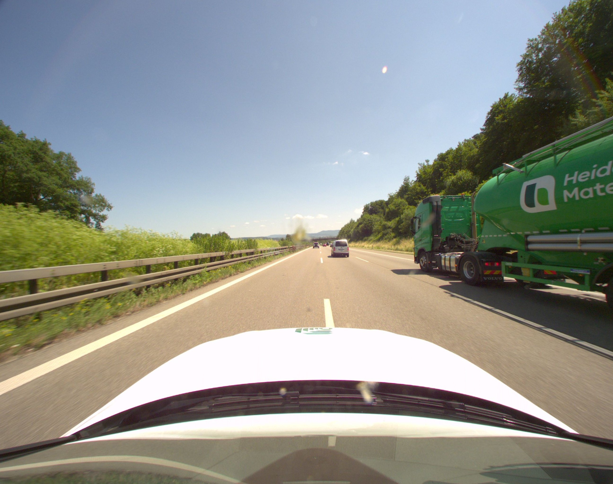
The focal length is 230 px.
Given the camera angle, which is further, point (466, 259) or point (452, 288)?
point (466, 259)

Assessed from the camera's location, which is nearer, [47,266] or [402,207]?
[47,266]

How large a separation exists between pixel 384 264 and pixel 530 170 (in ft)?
33.0

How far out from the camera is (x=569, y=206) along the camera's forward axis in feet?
15.9

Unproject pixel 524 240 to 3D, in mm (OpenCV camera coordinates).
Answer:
(6178, -13, 6642)

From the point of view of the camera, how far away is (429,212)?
11.1 meters

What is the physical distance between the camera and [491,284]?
705 cm

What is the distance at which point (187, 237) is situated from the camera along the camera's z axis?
10.0m

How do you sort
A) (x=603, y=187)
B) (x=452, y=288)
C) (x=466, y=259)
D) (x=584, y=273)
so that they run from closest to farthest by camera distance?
(x=603, y=187) < (x=584, y=273) < (x=452, y=288) < (x=466, y=259)

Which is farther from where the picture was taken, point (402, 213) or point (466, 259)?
point (402, 213)

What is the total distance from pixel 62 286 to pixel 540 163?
11460mm

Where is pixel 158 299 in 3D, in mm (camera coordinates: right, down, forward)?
(-4004, 1520, 6046)

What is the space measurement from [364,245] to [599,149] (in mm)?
67511

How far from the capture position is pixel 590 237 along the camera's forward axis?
14.8ft

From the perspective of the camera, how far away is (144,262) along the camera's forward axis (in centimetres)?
641

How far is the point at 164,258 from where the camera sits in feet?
23.6

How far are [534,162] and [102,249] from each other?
11.3 metres

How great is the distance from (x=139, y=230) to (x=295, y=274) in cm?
639

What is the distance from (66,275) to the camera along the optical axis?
4.45m

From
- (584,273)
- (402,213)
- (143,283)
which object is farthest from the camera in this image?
(402,213)

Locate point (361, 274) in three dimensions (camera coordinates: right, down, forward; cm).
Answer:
(243, 158, 1097)

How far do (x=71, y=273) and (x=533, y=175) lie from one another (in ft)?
34.7

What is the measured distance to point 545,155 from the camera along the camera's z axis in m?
5.89
